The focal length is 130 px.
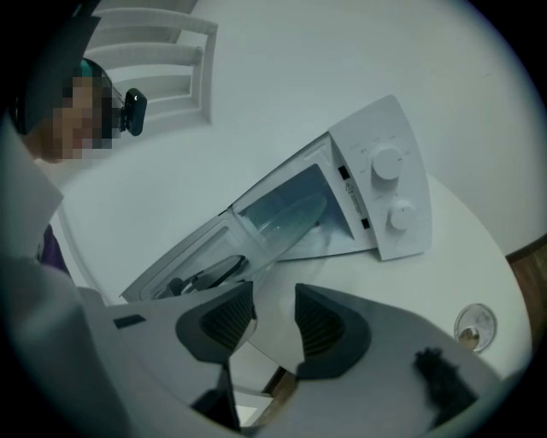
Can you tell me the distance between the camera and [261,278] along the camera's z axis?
0.39 meters

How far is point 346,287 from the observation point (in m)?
0.22

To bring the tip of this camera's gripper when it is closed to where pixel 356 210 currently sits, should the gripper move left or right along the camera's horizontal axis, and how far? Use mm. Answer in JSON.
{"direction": "right", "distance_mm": 153}

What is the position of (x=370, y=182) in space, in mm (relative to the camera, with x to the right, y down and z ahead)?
(127, -49, 146)

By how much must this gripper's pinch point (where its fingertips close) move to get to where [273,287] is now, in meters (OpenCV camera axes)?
(0.005, 0.140, 0.239)

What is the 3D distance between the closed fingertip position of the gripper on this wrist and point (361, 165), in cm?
17.3

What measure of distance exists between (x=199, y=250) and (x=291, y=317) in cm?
26.4

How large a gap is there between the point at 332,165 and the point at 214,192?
588 mm

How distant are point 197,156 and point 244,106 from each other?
35.9 centimetres

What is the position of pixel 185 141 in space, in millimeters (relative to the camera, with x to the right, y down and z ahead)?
(-492, -427, 564)

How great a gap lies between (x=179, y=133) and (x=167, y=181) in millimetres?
318

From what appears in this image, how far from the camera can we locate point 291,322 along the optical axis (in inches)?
8.70

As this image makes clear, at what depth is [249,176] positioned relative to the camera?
2.547ft

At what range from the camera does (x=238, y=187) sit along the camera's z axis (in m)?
0.71

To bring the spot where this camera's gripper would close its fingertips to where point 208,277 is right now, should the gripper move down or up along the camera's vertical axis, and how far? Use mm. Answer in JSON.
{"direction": "down", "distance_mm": 24}

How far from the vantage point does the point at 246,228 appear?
1.324 ft

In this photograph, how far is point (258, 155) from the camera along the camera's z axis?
652mm

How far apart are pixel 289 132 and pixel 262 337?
0.70 meters

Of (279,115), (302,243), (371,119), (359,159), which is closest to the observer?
(371,119)

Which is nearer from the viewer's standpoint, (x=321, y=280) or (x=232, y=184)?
(x=321, y=280)

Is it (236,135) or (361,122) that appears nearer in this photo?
(361,122)

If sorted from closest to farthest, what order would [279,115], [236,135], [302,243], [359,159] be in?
[359,159] < [302,243] < [279,115] < [236,135]

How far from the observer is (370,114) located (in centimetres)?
10.2

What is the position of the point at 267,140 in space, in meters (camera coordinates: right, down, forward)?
(-0.033, -0.386, 0.579)

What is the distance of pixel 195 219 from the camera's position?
52.7cm

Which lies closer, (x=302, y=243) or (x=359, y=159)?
(x=359, y=159)

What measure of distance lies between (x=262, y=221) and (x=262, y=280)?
0.20 metres
